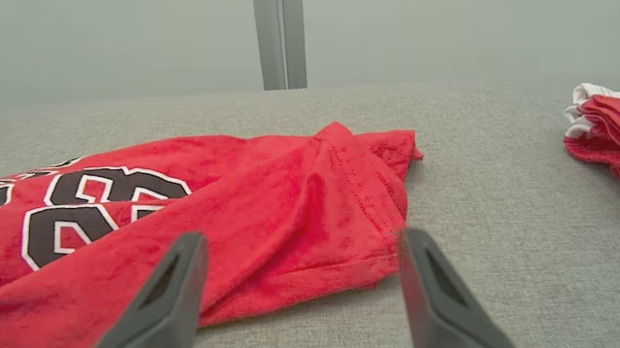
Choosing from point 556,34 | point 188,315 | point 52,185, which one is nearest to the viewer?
point 188,315

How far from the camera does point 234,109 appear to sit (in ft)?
1.489

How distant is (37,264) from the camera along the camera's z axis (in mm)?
234

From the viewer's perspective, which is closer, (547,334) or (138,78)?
(547,334)

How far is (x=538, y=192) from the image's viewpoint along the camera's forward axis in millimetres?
316

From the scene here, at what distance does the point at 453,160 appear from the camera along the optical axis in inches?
13.89

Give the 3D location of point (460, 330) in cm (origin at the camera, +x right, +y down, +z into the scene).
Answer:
(2.5, 2.6, 7.9)

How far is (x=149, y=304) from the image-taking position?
83 millimetres

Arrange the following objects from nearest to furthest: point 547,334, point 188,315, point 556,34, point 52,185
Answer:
point 188,315
point 547,334
point 52,185
point 556,34

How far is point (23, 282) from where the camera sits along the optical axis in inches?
7.98

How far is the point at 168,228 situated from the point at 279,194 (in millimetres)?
62

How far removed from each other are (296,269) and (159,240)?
0.228 ft

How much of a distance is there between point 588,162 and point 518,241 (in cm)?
11.1

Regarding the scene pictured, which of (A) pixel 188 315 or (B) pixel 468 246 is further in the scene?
(B) pixel 468 246

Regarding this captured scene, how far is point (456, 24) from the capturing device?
2.491 feet

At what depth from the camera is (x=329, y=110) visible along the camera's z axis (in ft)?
1.437

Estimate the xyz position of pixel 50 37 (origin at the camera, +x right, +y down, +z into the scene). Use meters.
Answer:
(-0.426, -0.224, 0.771)

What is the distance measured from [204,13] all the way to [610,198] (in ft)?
2.054

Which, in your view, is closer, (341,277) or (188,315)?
(188,315)

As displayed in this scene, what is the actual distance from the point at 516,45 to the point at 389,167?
1.945ft

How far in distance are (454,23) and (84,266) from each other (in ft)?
2.267

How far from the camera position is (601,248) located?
0.271m

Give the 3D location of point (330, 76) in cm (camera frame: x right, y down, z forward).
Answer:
(3.3, -16.2, 81.5)
